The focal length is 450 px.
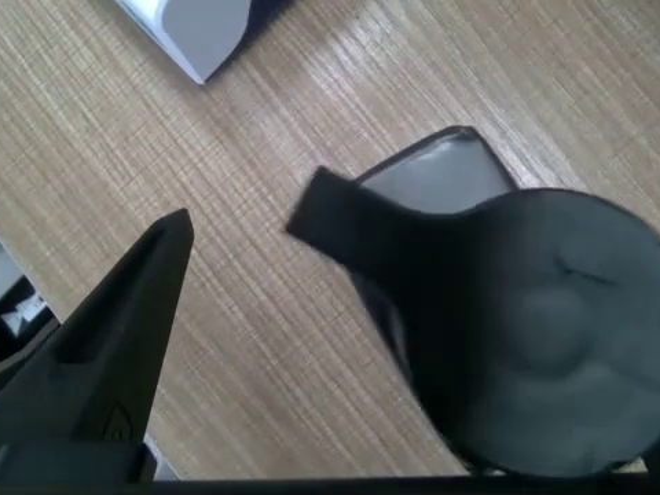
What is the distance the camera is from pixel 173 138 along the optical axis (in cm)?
18.2

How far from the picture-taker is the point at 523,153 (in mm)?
172

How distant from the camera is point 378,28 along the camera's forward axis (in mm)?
177

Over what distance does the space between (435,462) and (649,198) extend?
132mm

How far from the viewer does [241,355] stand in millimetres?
182

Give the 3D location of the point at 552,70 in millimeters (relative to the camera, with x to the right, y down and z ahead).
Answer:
(86, -69, 172)

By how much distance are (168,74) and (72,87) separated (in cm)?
4.1

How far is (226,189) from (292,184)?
0.088 feet

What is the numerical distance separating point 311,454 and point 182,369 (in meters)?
0.063

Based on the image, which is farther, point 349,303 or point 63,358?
point 349,303

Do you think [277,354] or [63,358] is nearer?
[63,358]

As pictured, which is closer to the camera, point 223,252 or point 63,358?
point 63,358

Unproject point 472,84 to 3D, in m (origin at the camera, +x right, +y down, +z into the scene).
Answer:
(0.056, -0.064, 0.174)

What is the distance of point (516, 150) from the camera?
0.566ft

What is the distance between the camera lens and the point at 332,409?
180mm

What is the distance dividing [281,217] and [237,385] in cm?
7.1

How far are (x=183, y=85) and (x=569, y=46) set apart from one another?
153 millimetres

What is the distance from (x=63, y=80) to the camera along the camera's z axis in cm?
18.4

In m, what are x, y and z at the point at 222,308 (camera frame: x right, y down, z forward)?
(-0.044, 0.025, 0.182)

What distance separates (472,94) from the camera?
0.174 m

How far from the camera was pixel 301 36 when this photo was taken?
179mm
